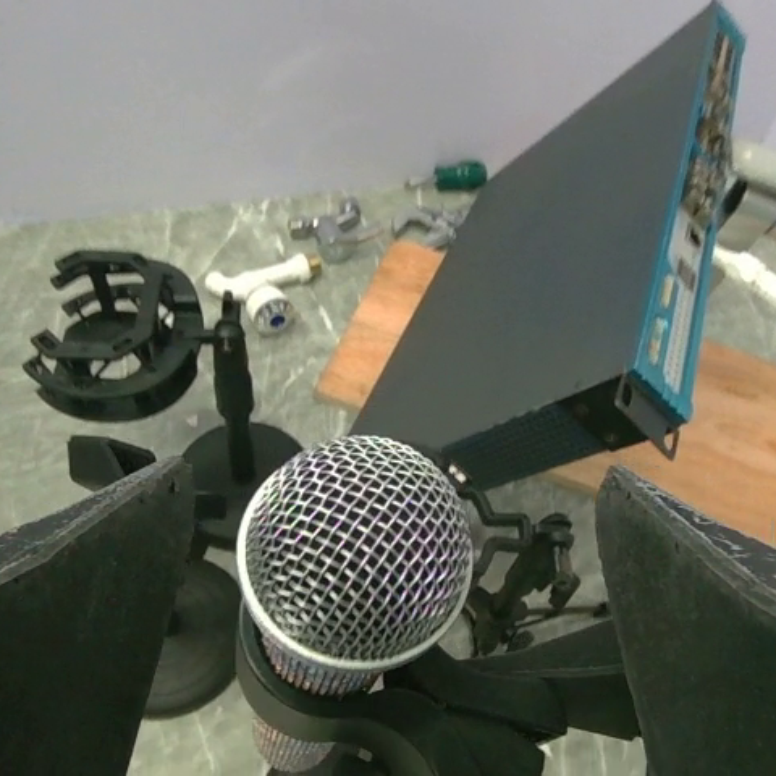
Q1. Which way should a virtual pan shift the view, right or left, so that the board near (731, 472) drifts toward the edge?
A1. Left

Q2. With sorted(objs, key=lambda o: -o.x), would the board near (731, 472) appear after or before a detection at the image's centre column?
A2. Before

